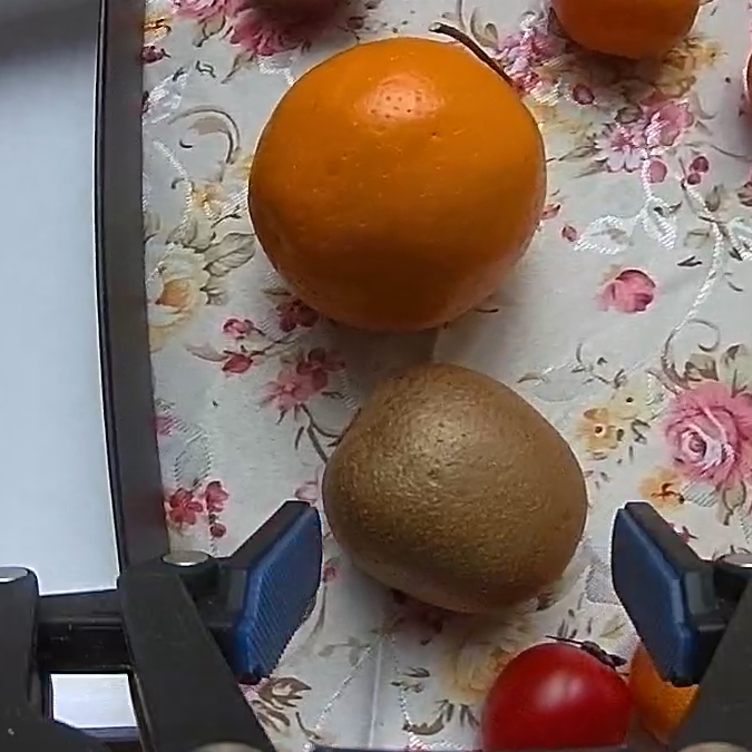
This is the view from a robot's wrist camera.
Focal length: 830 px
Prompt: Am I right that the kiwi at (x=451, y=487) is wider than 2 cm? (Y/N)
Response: Y

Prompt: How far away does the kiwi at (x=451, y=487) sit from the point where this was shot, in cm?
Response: 16.1 cm

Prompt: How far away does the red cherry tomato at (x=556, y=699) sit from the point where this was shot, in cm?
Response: 17.1 cm

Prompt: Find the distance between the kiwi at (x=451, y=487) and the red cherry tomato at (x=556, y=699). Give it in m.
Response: 0.057 m

